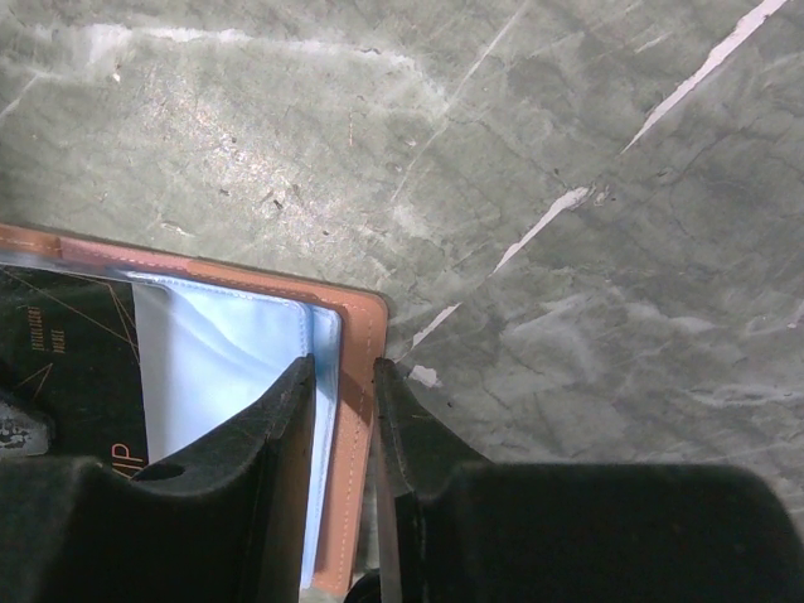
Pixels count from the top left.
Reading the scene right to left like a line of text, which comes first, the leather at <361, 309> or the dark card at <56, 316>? The leather.
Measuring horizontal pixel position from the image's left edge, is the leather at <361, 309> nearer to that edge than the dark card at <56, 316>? No.
